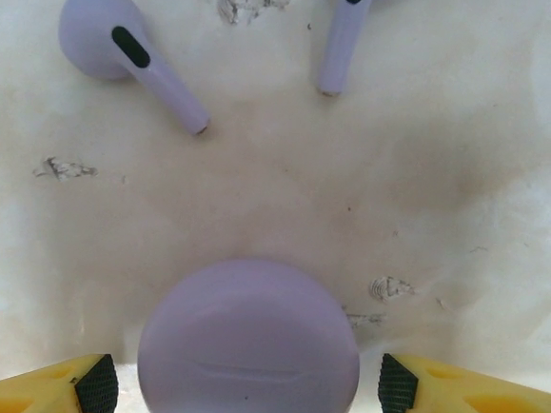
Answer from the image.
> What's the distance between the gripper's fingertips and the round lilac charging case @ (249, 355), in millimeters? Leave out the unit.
18
